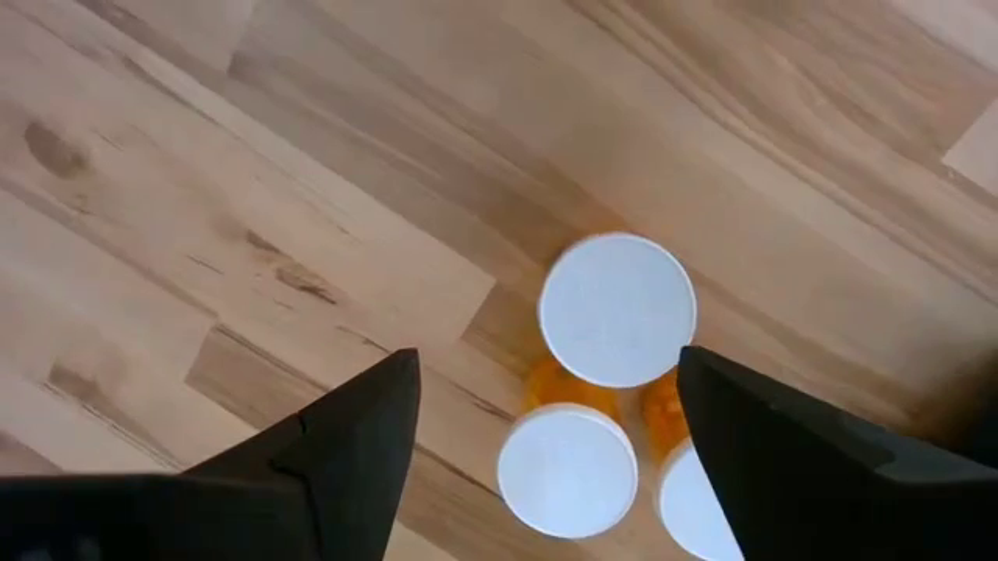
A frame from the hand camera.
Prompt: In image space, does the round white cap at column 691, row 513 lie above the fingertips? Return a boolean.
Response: false

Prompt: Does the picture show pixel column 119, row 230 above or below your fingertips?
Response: above

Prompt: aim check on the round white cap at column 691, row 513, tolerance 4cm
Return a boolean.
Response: false

